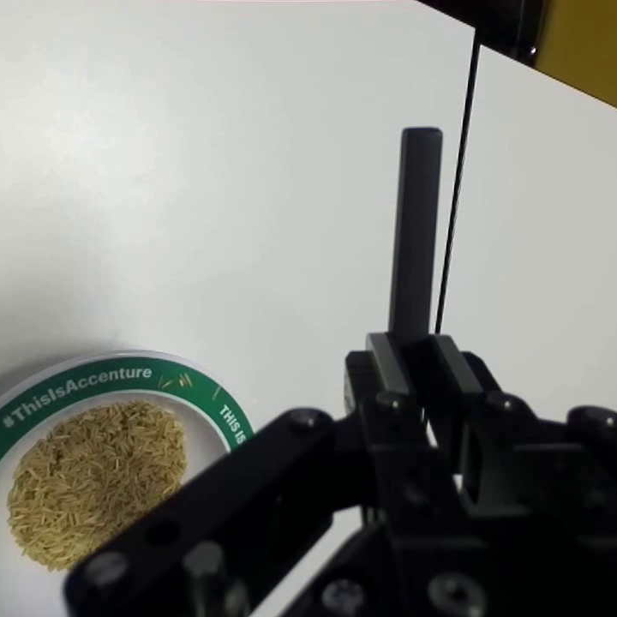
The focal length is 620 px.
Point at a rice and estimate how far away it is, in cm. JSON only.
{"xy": [95, 480], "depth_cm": 32.1}
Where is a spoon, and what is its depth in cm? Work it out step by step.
Pixel: (416, 232)
Endpoints: (408, 342), (423, 127)
Size in pixels = sqrt((423 - 408)**2 + (342 - 127)**2) = 216 px
Physical size ~ 5.5 cm
Distance from the camera = focal length * physical size / size in pixels = 620 * 5.5 / 216 = 15.8 cm
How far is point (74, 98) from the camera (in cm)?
30.5
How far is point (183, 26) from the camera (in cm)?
33.1
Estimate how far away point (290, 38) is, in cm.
36.9
